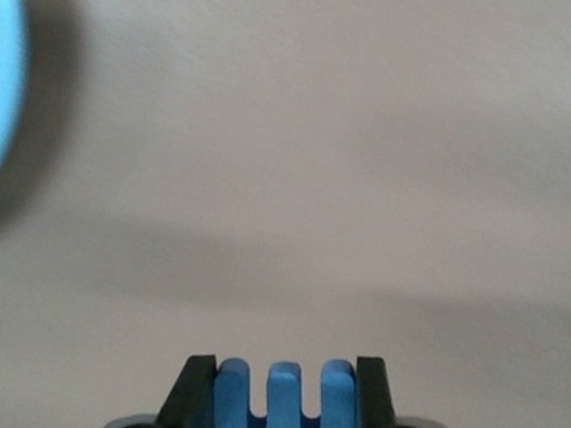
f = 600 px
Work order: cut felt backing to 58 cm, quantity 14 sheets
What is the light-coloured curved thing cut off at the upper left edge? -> It is the rounded edge of a light blue object, possibly a plate or bowl, but most of it is out of view.
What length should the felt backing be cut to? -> 58 cm
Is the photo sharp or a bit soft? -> A bit soft and grainy
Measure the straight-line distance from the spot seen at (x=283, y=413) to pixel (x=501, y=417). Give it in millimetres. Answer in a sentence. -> Between the spot seen at (x=283, y=413) and pixel (x=501, y=417), the distance is 148 millimeters.
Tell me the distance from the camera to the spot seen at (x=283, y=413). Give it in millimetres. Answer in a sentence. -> The spot seen at (x=283, y=413) sits 148 millimeters from the camera.
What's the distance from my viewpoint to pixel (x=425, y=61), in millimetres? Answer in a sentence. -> From where the picture was taken, pixel (x=425, y=61) is about 227 millimeters away.
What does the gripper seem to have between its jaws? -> It seems to have a blue piece with three rounded prongs between its black jaws.
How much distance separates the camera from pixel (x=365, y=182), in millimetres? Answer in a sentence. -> Pixel (x=365, y=182) lies at roughly 241 millimeters from the camera.
